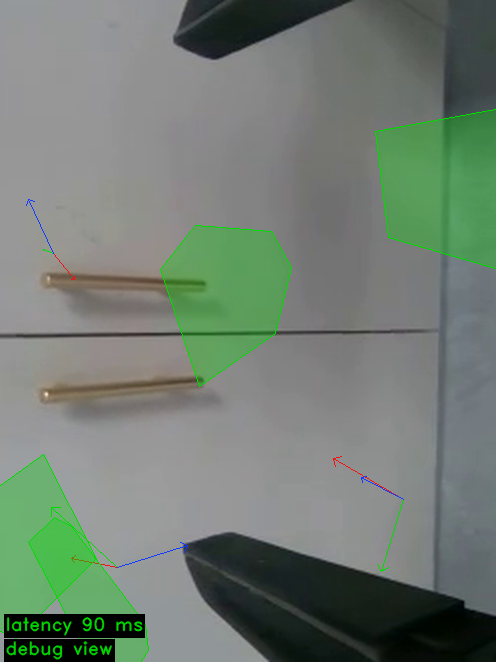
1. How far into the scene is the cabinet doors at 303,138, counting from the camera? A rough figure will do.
~67 cm.
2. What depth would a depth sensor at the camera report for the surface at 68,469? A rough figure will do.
~47 cm.
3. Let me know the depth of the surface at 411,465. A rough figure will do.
~82 cm.
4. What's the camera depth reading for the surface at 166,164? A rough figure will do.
~54 cm.
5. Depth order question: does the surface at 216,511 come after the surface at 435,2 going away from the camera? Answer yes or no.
No.
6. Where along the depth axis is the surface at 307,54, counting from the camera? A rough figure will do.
~67 cm.
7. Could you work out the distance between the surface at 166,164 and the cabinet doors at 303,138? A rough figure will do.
~19 cm.
